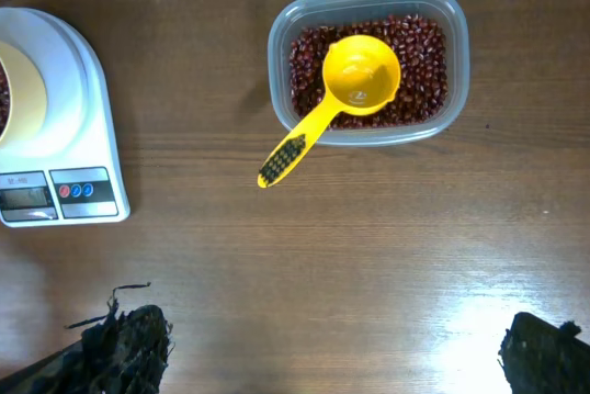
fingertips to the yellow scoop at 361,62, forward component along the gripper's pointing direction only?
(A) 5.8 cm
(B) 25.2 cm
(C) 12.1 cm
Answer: (B) 25.2 cm
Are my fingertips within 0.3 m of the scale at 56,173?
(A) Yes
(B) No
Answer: (B) No
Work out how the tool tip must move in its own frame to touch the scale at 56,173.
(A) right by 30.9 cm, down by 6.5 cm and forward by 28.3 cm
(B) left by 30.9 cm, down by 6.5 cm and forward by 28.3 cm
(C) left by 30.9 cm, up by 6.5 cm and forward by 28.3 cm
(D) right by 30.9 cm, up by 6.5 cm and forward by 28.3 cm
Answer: (B) left by 30.9 cm, down by 6.5 cm and forward by 28.3 cm
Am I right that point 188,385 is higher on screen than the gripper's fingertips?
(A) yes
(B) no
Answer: (B) no
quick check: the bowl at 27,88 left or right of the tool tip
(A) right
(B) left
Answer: (B) left
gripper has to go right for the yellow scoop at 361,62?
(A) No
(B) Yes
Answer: (B) Yes
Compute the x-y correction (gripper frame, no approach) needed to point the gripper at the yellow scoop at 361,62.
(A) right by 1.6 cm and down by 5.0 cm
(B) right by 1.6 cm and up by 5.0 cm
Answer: (B) right by 1.6 cm and up by 5.0 cm
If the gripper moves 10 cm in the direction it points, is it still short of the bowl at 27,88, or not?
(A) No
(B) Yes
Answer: (B) Yes
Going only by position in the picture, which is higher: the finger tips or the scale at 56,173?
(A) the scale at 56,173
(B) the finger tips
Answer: (A) the scale at 56,173
